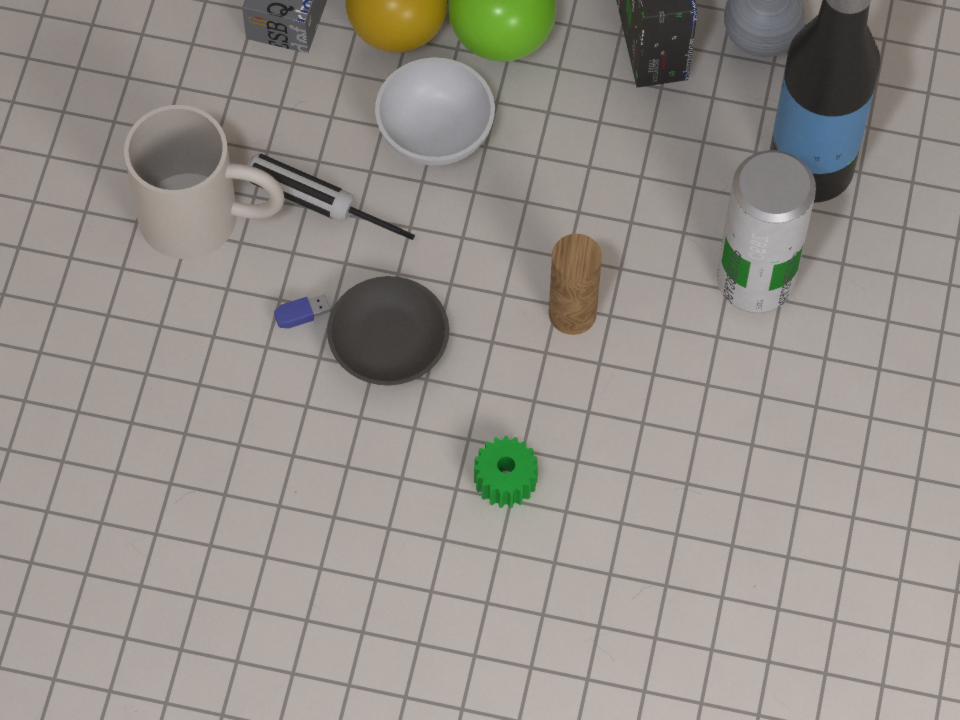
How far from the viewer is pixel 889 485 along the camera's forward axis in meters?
1.88

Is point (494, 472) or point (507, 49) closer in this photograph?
point (494, 472)

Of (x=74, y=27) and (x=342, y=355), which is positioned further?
(x=74, y=27)

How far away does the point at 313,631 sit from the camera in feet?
6.02

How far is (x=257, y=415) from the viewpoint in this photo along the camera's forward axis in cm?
190.1

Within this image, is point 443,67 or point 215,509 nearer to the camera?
point 215,509

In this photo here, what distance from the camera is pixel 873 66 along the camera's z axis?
6.064 ft

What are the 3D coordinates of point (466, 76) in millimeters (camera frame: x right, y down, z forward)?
(-9, -196, 1990)

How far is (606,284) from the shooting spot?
1945 mm

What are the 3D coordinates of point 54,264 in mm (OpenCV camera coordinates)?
(-288, -65, 1950)

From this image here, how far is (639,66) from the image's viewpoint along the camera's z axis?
78.23 inches

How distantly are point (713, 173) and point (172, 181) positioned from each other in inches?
14.65

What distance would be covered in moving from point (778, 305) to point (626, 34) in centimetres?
23.4

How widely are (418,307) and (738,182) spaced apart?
0.794 feet

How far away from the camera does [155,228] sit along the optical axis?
1922 millimetres

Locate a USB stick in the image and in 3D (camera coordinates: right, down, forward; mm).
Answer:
(301, 311), at (-119, -32, 1923)

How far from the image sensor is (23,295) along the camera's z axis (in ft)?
6.36

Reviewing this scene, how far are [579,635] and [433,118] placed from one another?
392mm

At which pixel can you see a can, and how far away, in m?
(765, 230), 1.829 m
